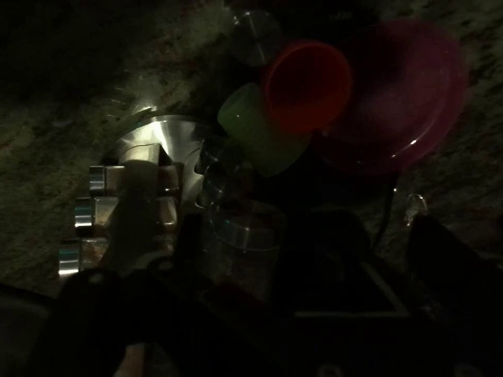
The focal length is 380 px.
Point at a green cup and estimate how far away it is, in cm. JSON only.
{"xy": [261, 131], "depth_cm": 37.5}
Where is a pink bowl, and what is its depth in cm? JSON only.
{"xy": [410, 105], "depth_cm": 45.8}
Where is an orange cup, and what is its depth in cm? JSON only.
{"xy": [305, 86], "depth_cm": 34.3}
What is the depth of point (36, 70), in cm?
39.3
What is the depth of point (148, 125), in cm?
43.0
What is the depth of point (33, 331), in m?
0.542
